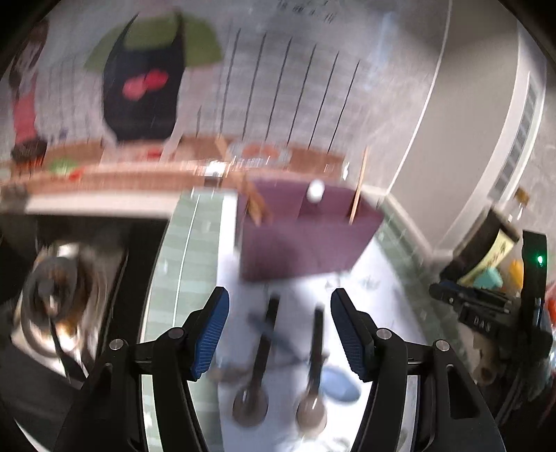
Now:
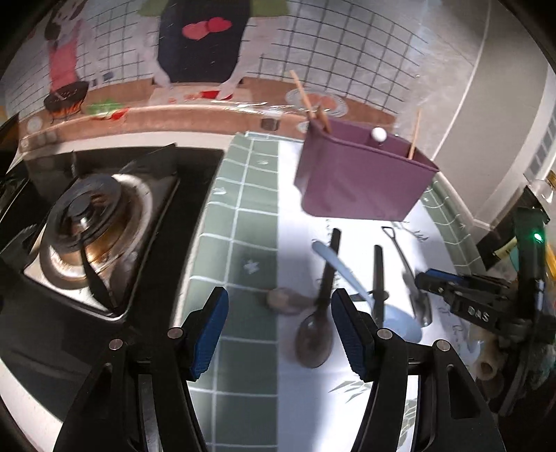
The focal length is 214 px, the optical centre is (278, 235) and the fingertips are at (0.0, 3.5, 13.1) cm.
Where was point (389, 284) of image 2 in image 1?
[329, 343]
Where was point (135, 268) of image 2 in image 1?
[99, 343]
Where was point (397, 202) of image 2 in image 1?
[343, 253]
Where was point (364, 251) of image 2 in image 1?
[303, 314]
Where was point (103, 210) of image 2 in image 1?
[66, 290]
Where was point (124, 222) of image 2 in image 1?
[85, 297]
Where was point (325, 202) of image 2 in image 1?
[261, 269]
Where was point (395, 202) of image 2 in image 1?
[341, 253]
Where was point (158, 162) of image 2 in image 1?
[109, 237]
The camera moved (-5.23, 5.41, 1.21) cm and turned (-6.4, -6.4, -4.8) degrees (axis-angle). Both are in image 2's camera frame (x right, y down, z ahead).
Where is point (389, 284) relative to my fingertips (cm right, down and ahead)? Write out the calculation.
Match in image 1: (329, 343)
Lens distortion: too large to triangulate
Estimated depth ≈ 22.3 cm
Right of the camera ≈ 13.0 cm
Down from the camera ≈ 5.8 cm
From the fingertips = (right, down, depth) - fingertips = (13.0, 5.8, 22.3) - (0.0, 3.5, 13.1) = (13.0, 2.3, 9.2) cm
If I closed now, would that point be between the fingertips? no
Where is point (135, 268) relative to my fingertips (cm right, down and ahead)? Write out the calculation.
Match in image 1: (99, 343)
Lens distortion: too large to triangulate
Estimated depth ≈ 16.5 cm
Right of the camera ≈ -13.4 cm
Down from the camera ≈ 3.2 cm
From the fingertips = (right, down, depth) - fingertips = (-13.4, 3.2, 16.5) - (0.0, 3.5, 13.1) = (-13.4, -0.3, 3.4) cm
If I closed now, would that point be between the fingertips? no
